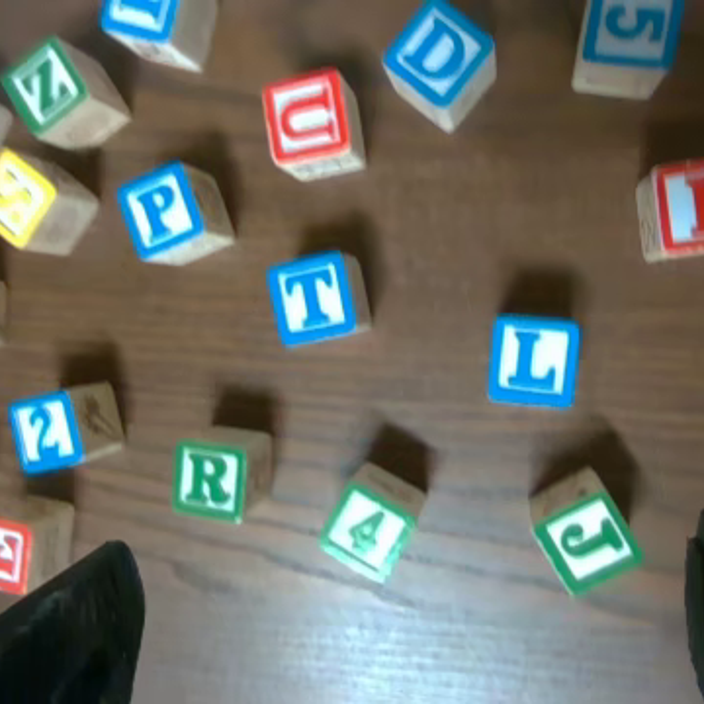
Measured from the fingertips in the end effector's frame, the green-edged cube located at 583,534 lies 2.6 inches right, 3.3 inches down and 4.2 inches forward.
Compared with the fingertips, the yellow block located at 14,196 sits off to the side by 6.2 inches left.
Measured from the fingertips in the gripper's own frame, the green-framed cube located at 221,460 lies 2.7 inches left, 2.8 inches down and 5.3 inches forward.
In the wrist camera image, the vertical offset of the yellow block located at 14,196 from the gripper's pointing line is 0.8 inches up.
